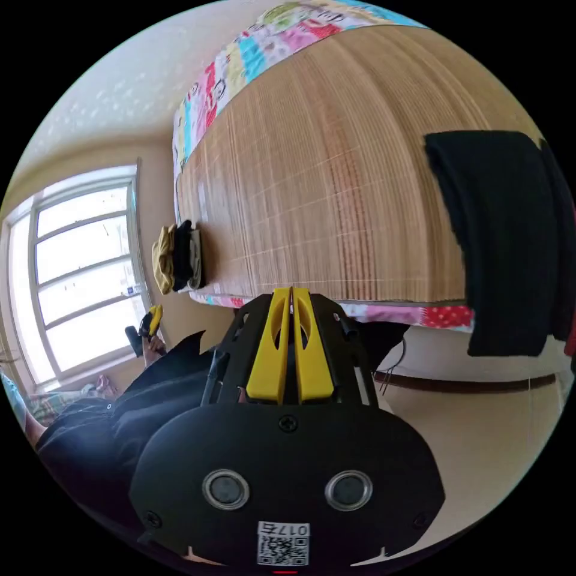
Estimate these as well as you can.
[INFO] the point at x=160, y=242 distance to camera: 510 millimeters
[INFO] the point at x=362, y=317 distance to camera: 237 millimeters
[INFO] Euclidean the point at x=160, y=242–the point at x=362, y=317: 683 millimeters
